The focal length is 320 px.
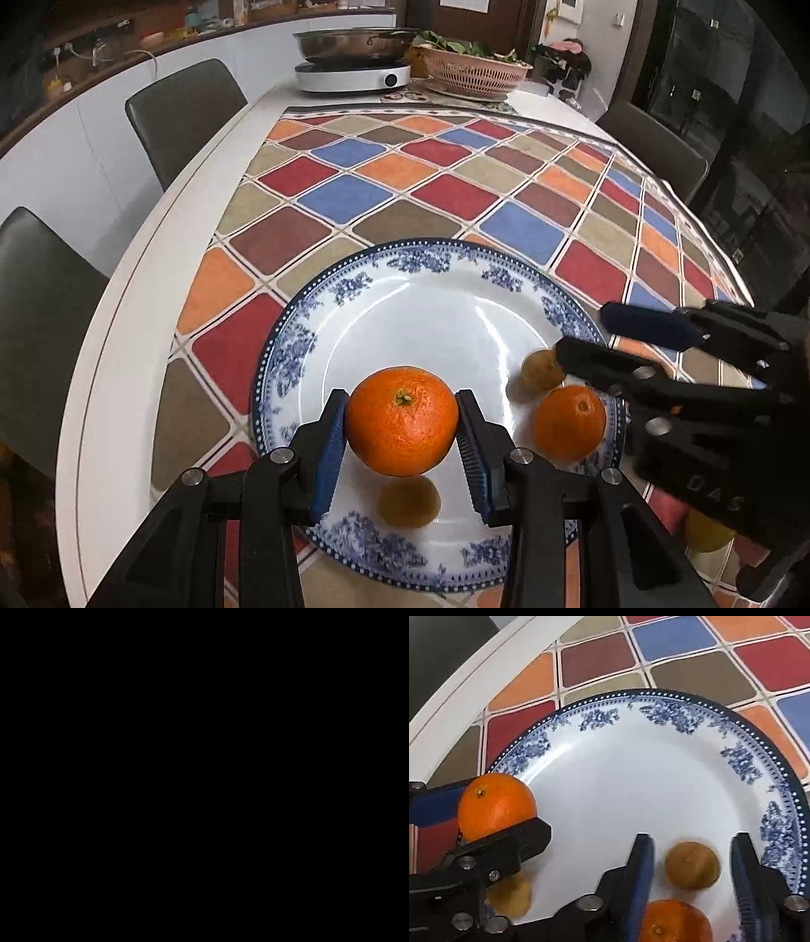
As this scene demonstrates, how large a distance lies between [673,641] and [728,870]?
0.21 m

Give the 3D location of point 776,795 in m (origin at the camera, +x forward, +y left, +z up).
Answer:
(0.157, -0.090, -0.010)

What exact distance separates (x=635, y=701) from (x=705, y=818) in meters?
0.10

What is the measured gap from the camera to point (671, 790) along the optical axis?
7.37 inches

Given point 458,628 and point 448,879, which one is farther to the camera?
point 458,628

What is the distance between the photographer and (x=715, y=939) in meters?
0.13

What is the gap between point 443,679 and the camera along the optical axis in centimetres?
63.7

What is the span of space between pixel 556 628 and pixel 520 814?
0.899 ft

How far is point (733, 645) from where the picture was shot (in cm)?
25.1

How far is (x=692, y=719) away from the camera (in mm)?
202

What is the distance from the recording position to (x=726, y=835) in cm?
16.2

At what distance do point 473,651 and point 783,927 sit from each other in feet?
2.52

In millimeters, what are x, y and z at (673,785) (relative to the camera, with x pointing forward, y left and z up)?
(189, -38, -4)

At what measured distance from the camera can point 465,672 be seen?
1.151ft

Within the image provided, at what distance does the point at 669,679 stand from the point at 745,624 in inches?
4.22

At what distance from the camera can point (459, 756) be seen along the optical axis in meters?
0.27

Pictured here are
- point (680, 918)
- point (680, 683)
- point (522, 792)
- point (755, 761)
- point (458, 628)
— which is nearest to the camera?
point (680, 918)

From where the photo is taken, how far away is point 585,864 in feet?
0.59

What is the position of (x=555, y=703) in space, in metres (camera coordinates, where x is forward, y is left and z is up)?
(0.268, 0.048, 0.063)

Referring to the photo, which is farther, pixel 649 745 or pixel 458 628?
pixel 458 628

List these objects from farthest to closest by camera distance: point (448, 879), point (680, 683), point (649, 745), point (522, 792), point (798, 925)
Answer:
point (680, 683)
point (649, 745)
point (522, 792)
point (448, 879)
point (798, 925)

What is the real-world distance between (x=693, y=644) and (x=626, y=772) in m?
0.14

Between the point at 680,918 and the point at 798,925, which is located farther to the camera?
the point at 680,918
